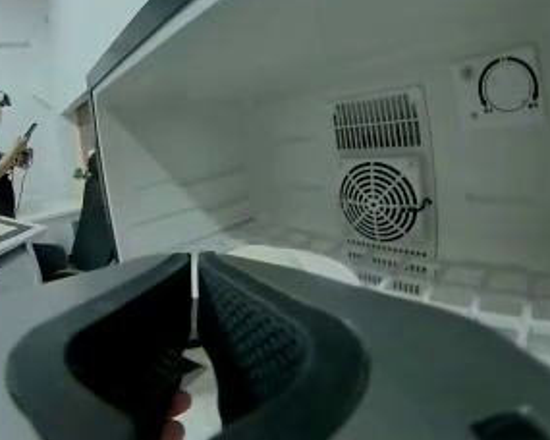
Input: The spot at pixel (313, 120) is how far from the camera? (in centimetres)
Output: 31.6 cm
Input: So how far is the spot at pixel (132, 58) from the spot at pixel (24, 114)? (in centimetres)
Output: 267.6 cm
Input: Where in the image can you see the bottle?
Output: The camera can't see the bottle from here.
